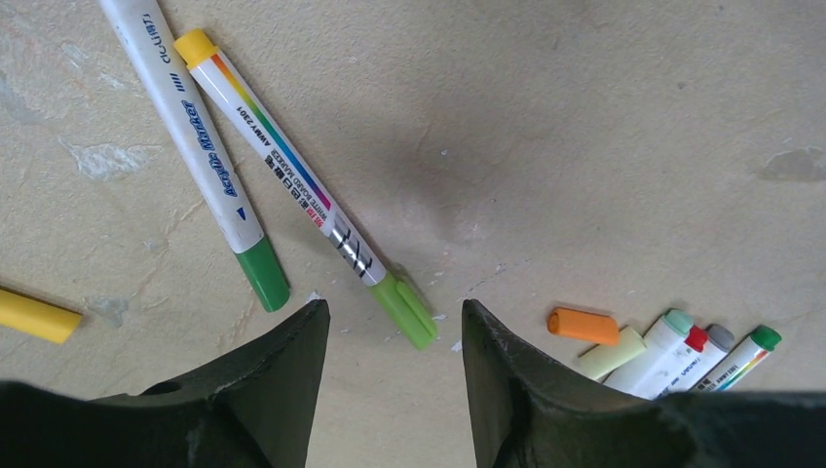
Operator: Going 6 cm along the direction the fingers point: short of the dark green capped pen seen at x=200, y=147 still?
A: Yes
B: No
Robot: B: No
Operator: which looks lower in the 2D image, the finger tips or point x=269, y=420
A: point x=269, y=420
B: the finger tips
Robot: A: point x=269, y=420
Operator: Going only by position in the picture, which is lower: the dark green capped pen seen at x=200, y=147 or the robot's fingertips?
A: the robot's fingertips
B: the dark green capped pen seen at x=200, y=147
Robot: A: the robot's fingertips
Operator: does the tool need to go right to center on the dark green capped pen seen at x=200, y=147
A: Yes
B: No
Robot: B: No
